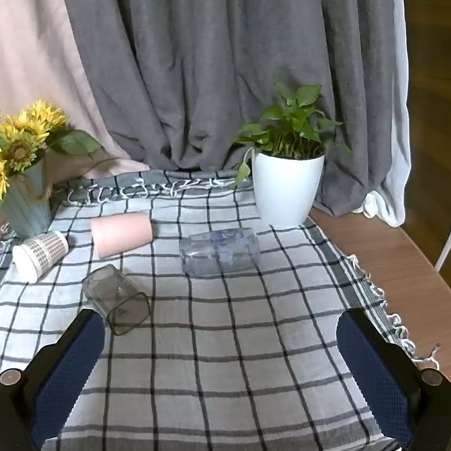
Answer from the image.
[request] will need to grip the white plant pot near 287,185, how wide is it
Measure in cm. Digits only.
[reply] 12.1
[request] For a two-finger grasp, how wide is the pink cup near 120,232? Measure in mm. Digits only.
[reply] 67
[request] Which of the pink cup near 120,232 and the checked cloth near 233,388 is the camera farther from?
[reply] pink cup
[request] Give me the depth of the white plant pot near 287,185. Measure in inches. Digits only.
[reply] 21.8
